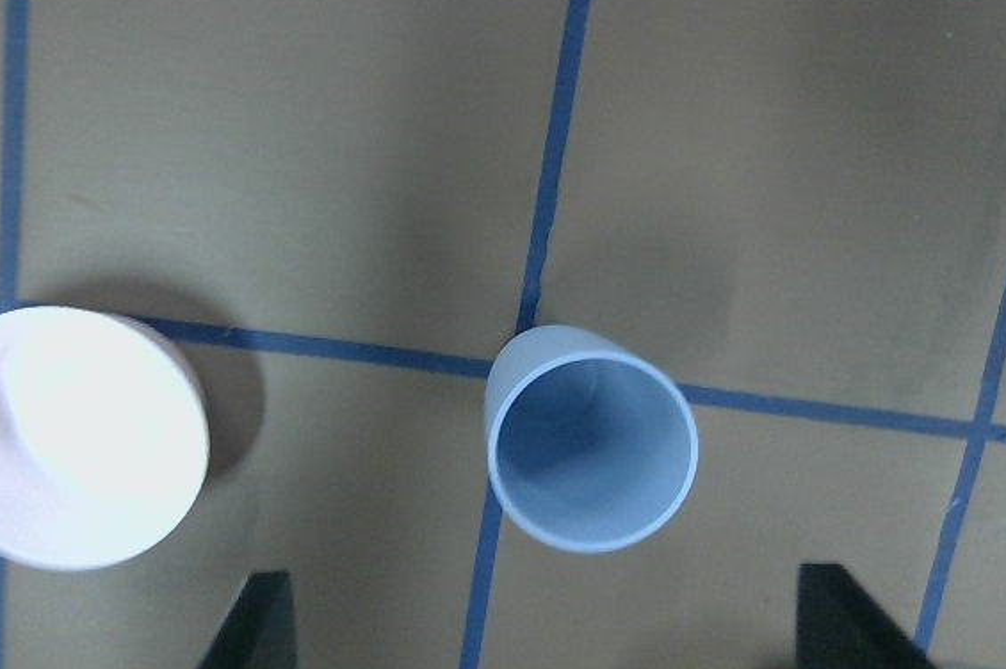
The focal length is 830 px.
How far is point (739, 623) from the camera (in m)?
0.45
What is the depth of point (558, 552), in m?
0.43
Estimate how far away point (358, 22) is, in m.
0.38
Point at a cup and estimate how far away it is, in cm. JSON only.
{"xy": [61, 433], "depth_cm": 39.9}
